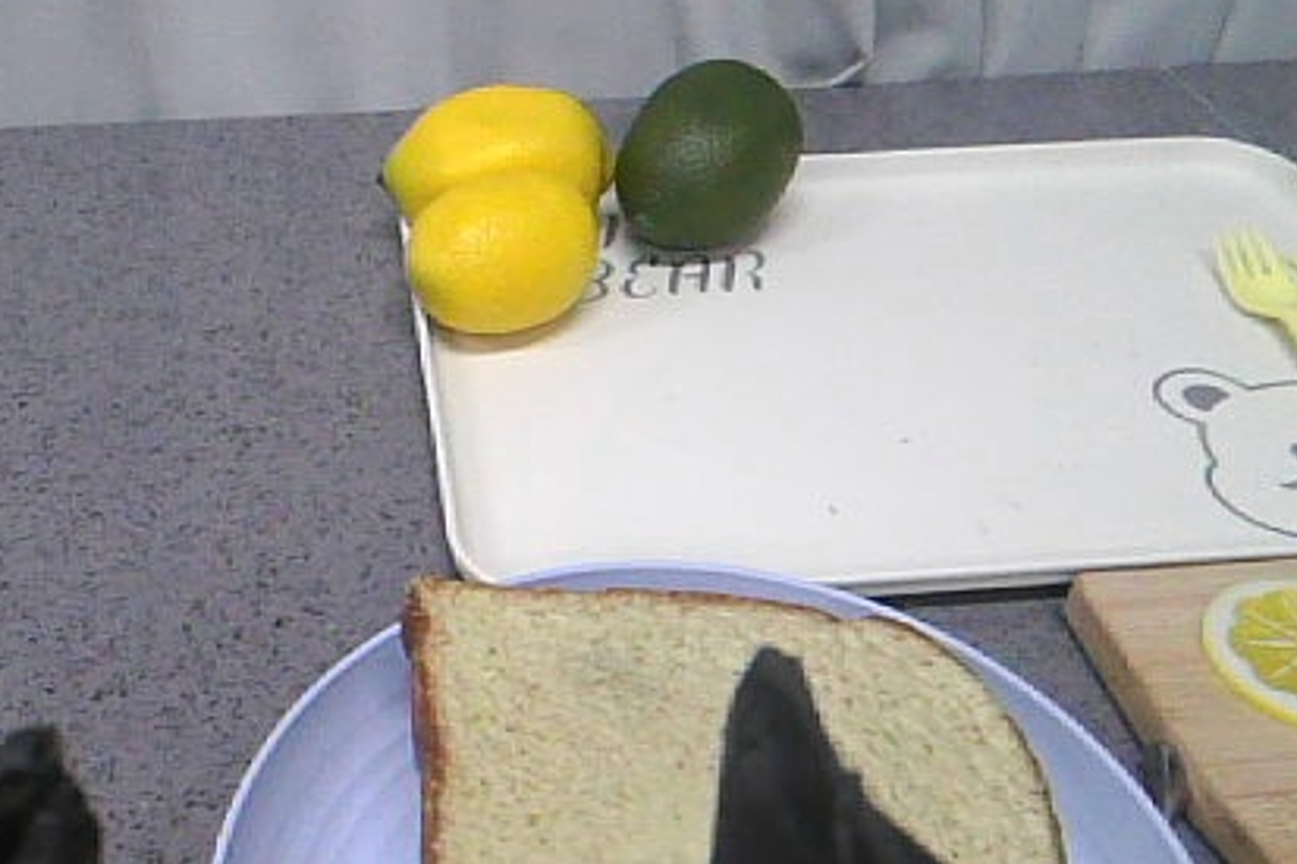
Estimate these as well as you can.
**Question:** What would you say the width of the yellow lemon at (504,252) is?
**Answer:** Roughly 6.8 centimetres.

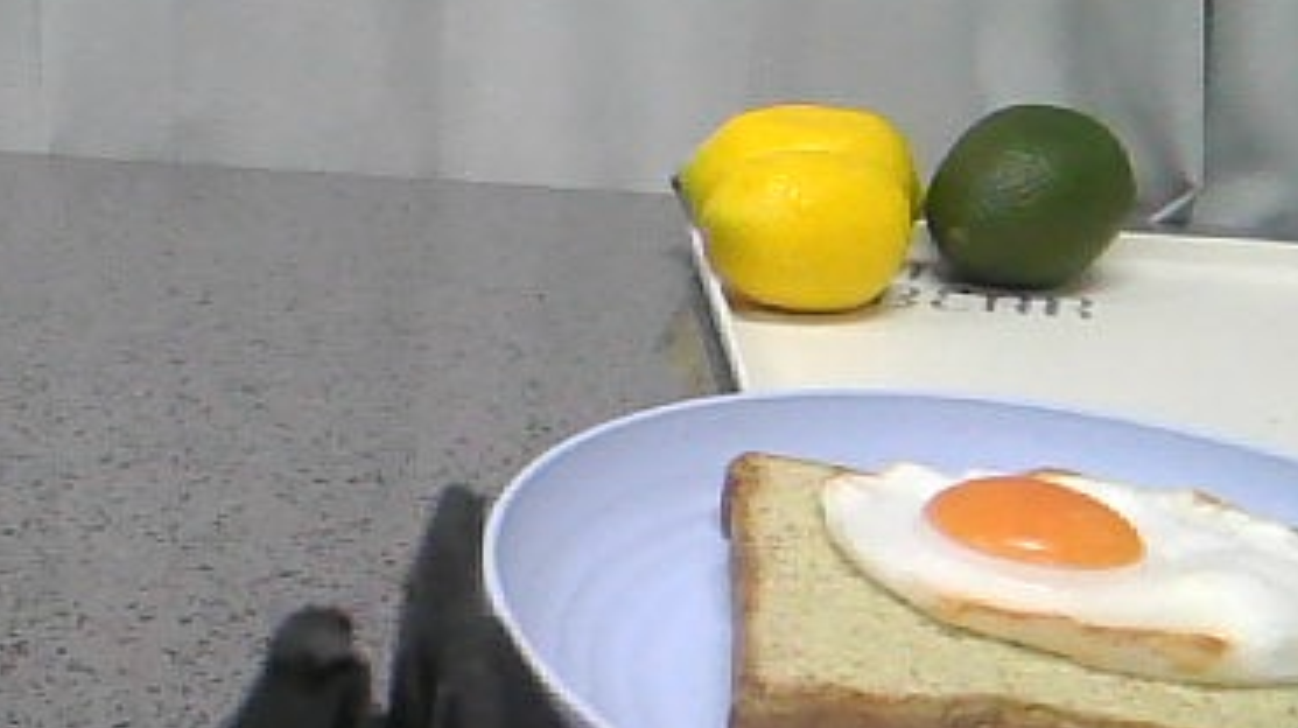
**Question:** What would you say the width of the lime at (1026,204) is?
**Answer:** Roughly 7.6 centimetres.

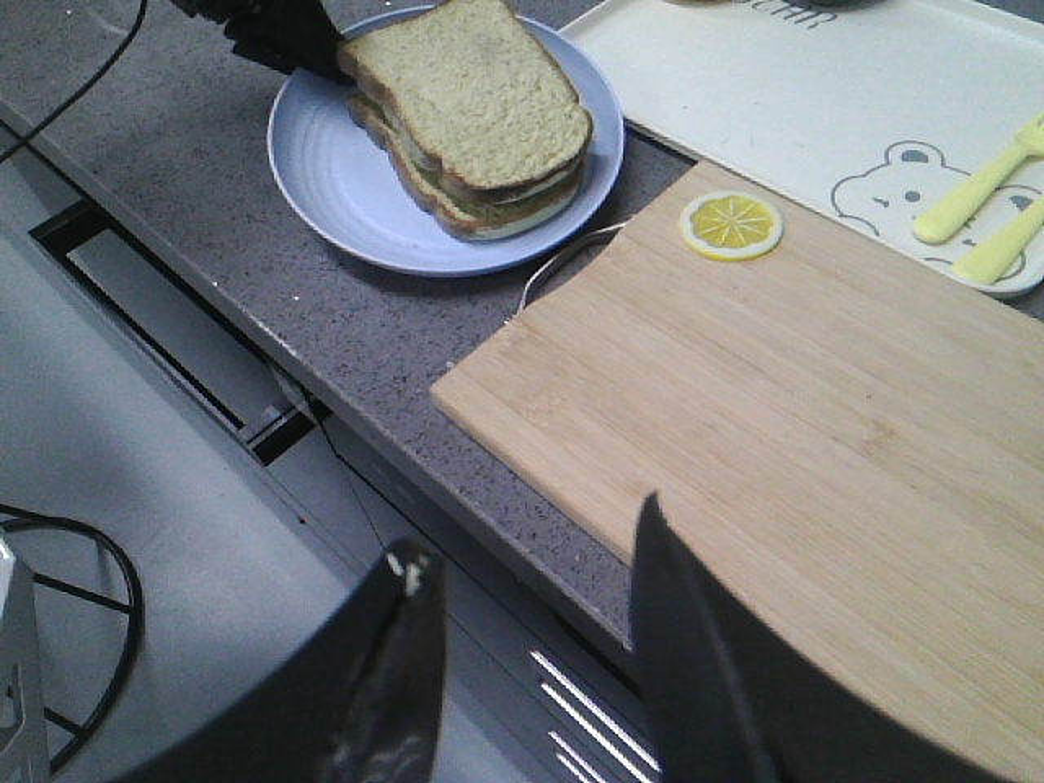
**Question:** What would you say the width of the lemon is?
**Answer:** Roughly 5.8 centimetres.

